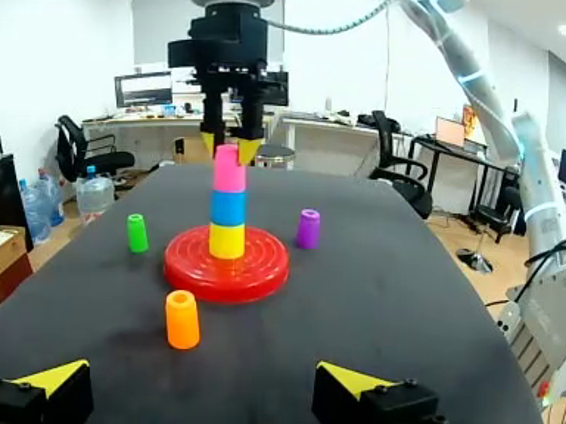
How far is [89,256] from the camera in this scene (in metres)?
0.414

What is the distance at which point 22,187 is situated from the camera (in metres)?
1.681

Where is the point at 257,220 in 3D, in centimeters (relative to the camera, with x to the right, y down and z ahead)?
(-5.0, 1.6, 59.7)

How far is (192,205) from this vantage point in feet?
2.129

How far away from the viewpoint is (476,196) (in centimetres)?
306.0

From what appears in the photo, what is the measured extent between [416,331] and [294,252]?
228 millimetres

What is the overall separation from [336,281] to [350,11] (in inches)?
139.16

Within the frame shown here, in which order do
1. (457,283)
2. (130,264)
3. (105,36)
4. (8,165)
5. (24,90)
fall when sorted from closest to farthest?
(130,264), (457,283), (8,165), (24,90), (105,36)

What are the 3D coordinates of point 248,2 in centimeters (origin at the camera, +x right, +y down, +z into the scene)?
(-2.3, -22.4, 27.4)

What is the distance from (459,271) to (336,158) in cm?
263.8

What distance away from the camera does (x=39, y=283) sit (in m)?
0.329

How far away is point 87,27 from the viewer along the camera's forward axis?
236.2 centimetres

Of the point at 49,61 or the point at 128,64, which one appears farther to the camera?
the point at 128,64

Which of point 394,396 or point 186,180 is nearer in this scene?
point 394,396

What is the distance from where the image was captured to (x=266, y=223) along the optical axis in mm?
589

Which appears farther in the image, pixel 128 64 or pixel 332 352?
pixel 128 64

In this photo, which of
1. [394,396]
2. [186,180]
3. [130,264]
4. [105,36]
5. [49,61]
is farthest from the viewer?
[105,36]

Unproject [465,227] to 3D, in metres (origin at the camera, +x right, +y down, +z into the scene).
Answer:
(1.907, 0.087, 2.828)

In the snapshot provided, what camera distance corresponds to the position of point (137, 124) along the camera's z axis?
2.450 m

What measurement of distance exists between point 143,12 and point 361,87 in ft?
9.030

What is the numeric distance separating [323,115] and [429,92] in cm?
139.9

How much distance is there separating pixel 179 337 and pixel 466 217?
142.74 inches

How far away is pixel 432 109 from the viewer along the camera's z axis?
3110 mm
